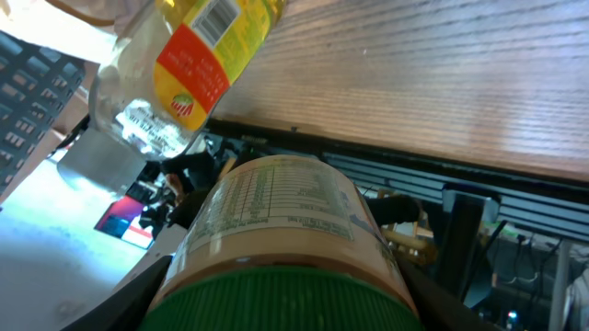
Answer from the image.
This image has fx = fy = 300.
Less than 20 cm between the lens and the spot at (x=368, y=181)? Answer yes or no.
No.
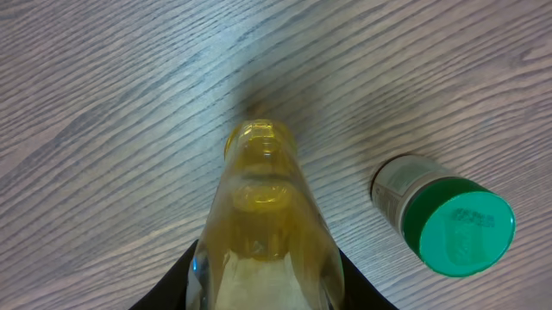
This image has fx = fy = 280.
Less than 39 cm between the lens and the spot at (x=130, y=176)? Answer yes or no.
Yes.
